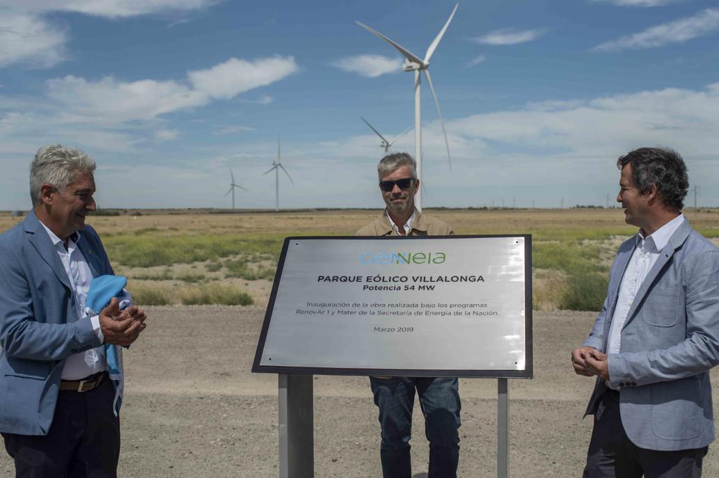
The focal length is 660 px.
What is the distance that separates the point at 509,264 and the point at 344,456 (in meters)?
2.61

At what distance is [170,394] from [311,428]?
11.3ft

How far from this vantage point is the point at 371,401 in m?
6.74

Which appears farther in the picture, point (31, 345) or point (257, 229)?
point (257, 229)

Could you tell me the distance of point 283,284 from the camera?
3750 mm

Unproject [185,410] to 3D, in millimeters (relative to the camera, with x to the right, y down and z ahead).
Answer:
(-1710, 1689, 6516)

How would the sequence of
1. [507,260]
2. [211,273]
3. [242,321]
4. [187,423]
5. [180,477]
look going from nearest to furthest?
[507,260] < [180,477] < [187,423] < [242,321] < [211,273]

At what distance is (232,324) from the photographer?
36.5 feet

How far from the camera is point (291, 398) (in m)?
3.75

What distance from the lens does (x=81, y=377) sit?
3143 mm

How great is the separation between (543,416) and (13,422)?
4682 mm

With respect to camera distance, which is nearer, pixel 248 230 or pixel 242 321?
pixel 242 321

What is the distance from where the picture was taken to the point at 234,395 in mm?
6969

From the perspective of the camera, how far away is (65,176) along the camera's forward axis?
308cm

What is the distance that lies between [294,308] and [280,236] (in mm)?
46219

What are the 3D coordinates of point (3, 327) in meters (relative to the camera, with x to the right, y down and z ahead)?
(-1.57, 0.39, 2.93)

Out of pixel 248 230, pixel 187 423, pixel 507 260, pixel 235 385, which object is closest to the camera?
pixel 507 260

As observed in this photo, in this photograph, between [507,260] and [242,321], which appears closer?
[507,260]

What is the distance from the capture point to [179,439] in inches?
225

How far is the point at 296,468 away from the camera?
3.80m

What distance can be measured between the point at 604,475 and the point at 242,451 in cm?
315

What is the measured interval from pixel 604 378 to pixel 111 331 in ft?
7.51

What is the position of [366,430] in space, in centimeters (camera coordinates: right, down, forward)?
(6, 169, 587)
